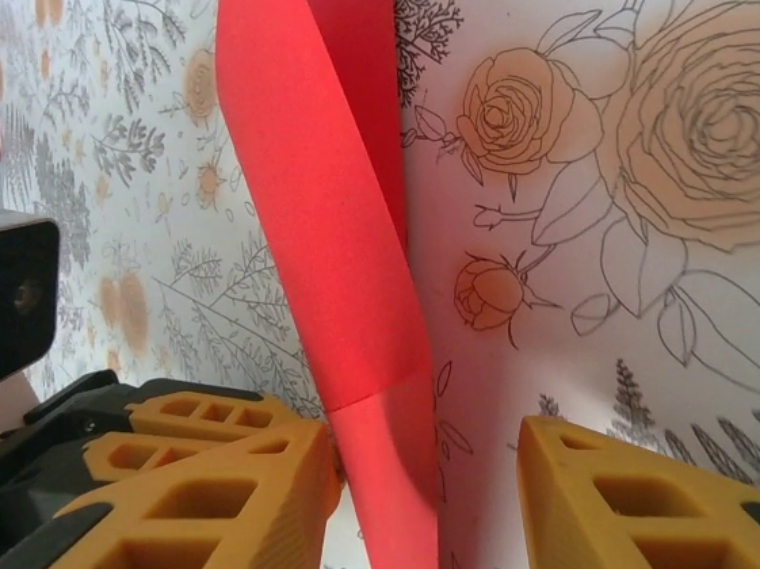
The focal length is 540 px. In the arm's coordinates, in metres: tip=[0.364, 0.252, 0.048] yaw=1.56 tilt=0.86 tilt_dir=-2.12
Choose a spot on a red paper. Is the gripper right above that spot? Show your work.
Red paper: at (352, 3)
Spot straight below the gripper: (525, 400)
Error right in the picture: about -0.048 m
Error up in the picture: about 0.094 m
Picture right, in the arm's axes = (cos(yaw), sin(yaw)) = (cos(1.56), sin(1.56)) = (0.011, 1.000)
Picture up, in the arm's axes = (-sin(yaw), cos(yaw)) = (-1.000, 0.011)
Move = error right * picture right + error up * picture up = -0.048 * (0.011, 1.000) + 0.094 * (-1.000, 0.011) = (-0.095, -0.047) m
New position = tip + move = (0.364, 0.252) + (-0.095, -0.047) = (0.269, 0.205) m
Distance to move = sqrt((-0.095)^2 + (-0.047)^2) = 0.106 m
Lined up (within 0.02 m)? 0.106 >= 0.02, so no
